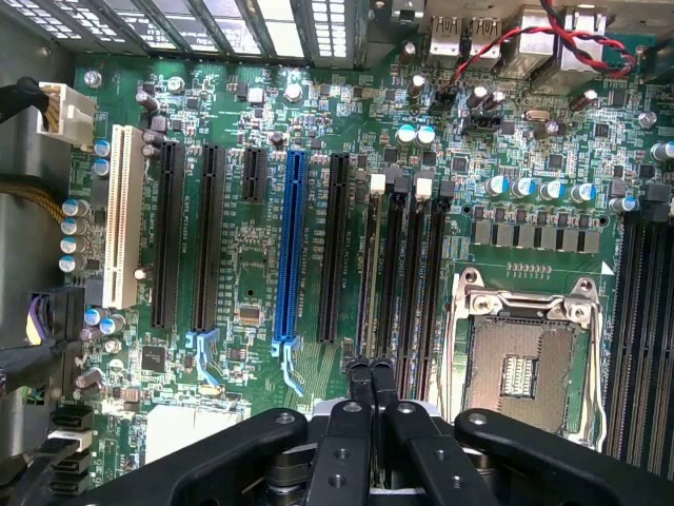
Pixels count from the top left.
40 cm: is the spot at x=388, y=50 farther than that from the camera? No.
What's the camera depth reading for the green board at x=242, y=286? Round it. 21 cm.
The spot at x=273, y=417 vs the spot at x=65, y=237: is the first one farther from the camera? No.
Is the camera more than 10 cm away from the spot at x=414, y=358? Yes.
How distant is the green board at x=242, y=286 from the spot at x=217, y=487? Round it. 13 cm.
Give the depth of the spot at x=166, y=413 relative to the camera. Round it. 20 cm.
